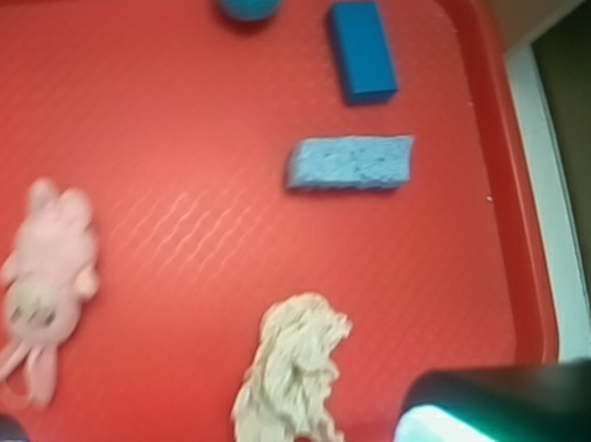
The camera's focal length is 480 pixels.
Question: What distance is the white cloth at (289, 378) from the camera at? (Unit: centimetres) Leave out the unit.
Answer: 24.1

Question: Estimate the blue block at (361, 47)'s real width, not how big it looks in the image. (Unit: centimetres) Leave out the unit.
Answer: 3.1

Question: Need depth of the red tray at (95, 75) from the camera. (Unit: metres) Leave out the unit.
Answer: 0.275

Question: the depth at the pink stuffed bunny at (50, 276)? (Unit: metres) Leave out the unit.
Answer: 0.242

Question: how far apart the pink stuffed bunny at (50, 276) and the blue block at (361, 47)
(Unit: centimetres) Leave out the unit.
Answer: 21.7

